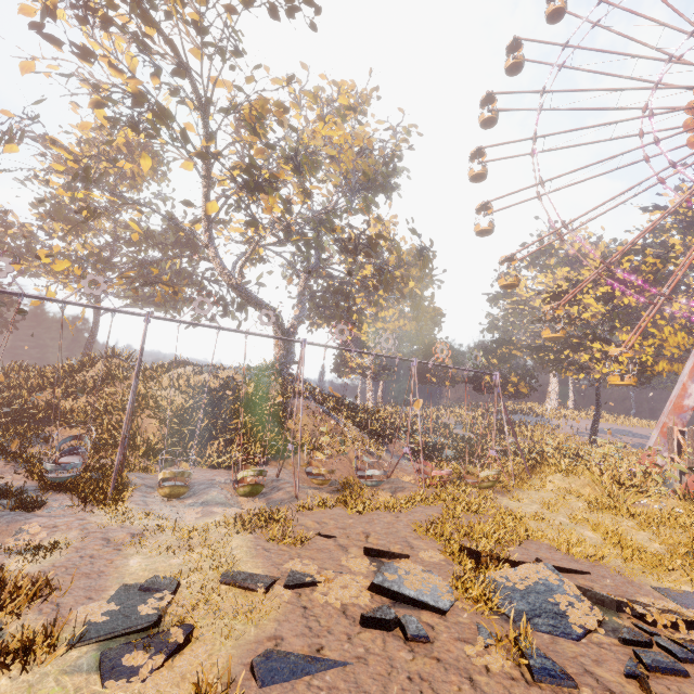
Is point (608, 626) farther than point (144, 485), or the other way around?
point (144, 485)

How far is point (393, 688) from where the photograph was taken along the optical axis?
4.99 meters

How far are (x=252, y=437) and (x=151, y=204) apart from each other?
40165 mm

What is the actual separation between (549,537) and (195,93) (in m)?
27.3

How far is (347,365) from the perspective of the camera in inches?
2156

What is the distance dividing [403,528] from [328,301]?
136 ft

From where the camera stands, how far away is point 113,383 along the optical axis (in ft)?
74.3

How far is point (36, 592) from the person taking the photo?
592 centimetres

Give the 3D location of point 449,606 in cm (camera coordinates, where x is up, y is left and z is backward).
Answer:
(-523, -206, -698)

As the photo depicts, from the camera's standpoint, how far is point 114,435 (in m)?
17.7

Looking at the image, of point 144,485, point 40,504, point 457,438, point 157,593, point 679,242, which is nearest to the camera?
point 157,593

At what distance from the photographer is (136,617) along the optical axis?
5.73 meters

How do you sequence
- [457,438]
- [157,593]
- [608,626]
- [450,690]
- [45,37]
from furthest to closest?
[457,438] > [45,37] > [608,626] > [157,593] > [450,690]

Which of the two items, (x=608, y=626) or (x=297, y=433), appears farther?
(x=297, y=433)

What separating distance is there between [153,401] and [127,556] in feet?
41.9

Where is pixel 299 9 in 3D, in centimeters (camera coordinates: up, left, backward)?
(1574, 220, -1617)

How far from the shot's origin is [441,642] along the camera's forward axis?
6.04 metres

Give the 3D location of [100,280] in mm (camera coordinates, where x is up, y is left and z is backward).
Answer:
(2308, 8537, -12008)

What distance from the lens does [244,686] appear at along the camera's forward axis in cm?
473

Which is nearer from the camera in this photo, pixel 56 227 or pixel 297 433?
pixel 297 433

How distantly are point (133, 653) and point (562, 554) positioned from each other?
11.0 m

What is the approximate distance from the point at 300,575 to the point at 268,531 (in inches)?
100

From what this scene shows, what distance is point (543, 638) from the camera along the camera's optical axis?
645 centimetres
